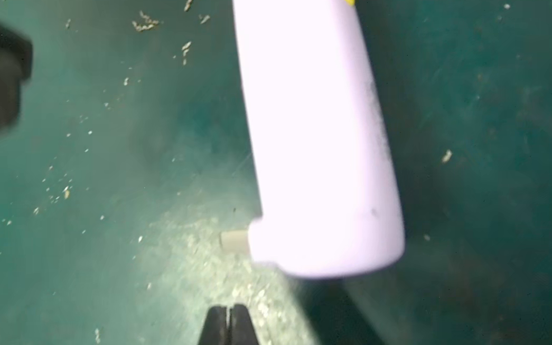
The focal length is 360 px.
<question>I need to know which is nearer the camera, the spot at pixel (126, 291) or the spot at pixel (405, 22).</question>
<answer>The spot at pixel (405, 22).</answer>
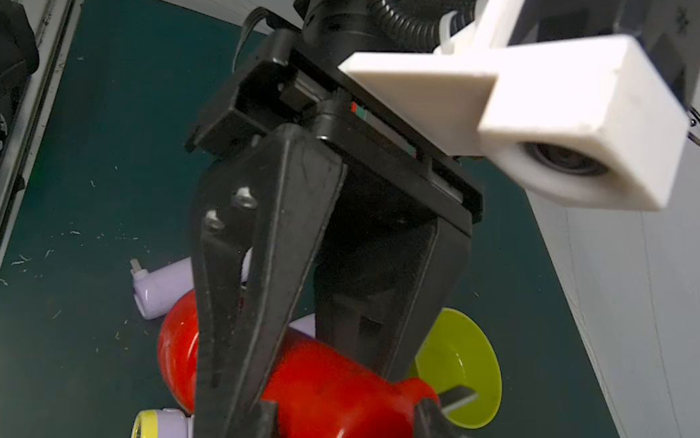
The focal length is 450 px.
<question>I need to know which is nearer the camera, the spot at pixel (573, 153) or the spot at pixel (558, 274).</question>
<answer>The spot at pixel (573, 153).</answer>
